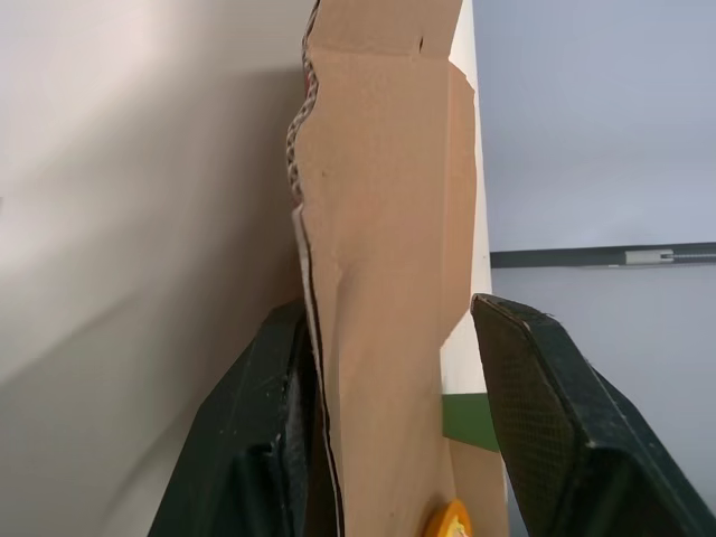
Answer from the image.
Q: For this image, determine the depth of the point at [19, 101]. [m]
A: 0.070 meters.
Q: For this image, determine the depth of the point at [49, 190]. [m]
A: 0.073 meters.
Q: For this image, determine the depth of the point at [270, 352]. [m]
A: 0.070 meters.
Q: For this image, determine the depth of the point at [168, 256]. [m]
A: 0.092 meters.
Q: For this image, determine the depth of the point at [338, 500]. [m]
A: 0.079 meters.
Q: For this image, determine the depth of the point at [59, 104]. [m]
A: 0.075 meters.
